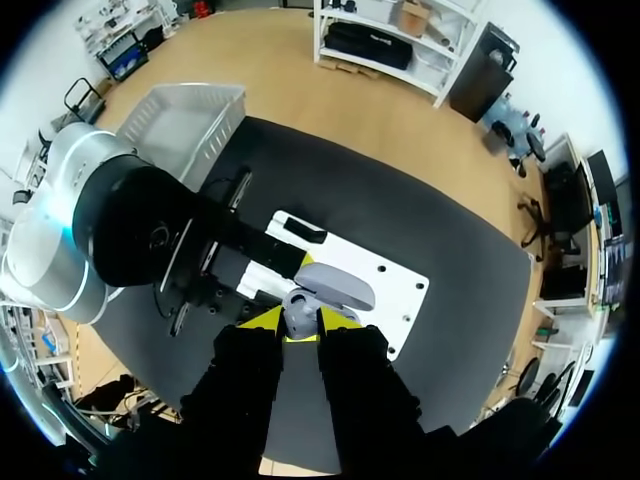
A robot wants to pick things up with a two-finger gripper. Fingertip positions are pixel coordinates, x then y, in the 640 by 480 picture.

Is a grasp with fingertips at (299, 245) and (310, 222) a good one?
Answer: No

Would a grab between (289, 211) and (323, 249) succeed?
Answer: No

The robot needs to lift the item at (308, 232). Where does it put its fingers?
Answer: [[281, 225], [329, 240]]

